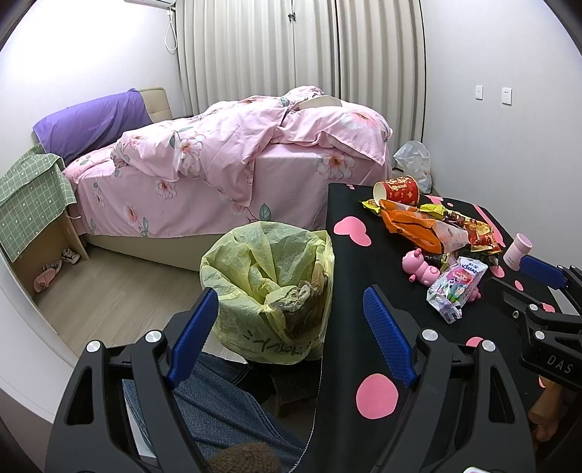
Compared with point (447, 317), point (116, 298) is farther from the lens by 65 cm.
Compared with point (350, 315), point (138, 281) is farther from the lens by 73 cm.
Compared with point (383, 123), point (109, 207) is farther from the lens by 30 cm.
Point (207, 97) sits 214 cm from the camera.
